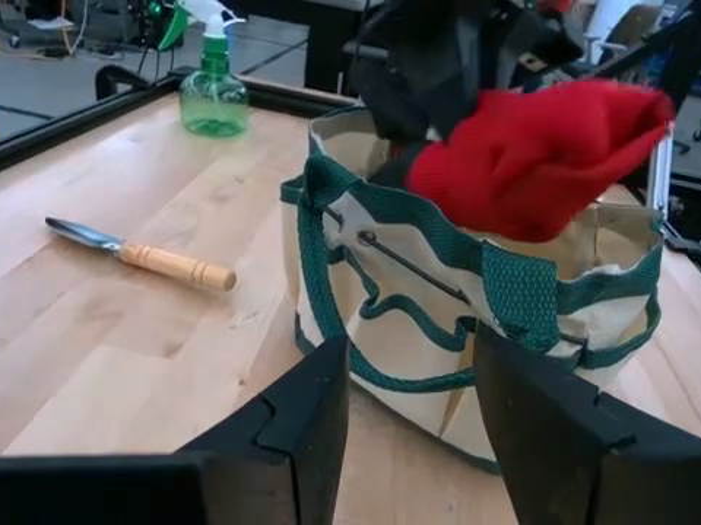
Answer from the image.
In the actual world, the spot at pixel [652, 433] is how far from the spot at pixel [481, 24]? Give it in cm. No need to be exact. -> 20
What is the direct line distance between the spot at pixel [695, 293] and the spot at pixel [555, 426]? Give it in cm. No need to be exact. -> 51
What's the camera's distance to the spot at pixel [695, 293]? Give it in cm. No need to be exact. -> 46
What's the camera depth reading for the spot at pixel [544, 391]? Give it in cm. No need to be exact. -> 7
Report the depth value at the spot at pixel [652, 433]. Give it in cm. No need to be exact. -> 6
